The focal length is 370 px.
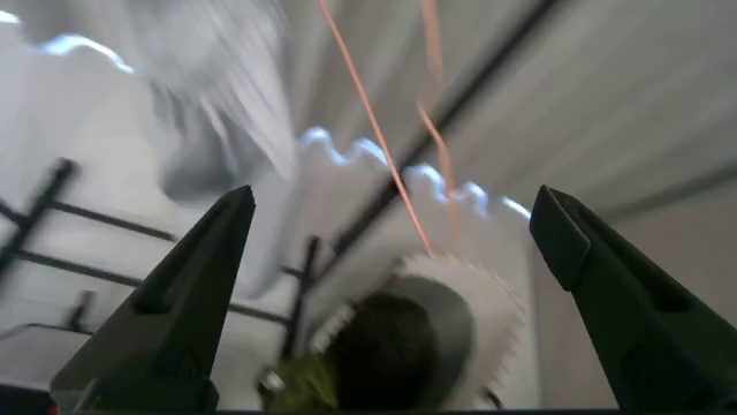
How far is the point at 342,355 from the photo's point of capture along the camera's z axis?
1.038 m

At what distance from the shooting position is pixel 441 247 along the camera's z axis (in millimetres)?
1328

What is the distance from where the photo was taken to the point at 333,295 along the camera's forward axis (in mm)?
1113

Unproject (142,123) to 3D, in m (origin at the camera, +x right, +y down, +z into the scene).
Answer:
(-0.679, -0.248, 1.125)

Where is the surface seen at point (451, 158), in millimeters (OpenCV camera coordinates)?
(304, -166, 1315)

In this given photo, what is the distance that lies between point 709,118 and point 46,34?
1.878 m

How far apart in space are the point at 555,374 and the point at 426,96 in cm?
97.6

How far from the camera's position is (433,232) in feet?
4.401

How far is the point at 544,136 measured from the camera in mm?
1127

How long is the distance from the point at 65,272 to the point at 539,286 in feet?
4.810

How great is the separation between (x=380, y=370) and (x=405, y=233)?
45.5 cm

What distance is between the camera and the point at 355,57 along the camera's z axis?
3.321 ft

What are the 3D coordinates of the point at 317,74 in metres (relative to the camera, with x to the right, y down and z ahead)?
(-0.136, -0.370, 1.051)

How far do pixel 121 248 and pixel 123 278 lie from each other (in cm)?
8.1

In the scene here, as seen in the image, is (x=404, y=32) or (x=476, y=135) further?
(x=476, y=135)

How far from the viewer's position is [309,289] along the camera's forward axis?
1089 millimetres

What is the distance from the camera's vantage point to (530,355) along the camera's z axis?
1261 mm

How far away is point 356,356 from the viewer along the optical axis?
1.050 meters

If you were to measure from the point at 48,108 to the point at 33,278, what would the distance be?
0.490 meters

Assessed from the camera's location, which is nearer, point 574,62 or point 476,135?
point 574,62
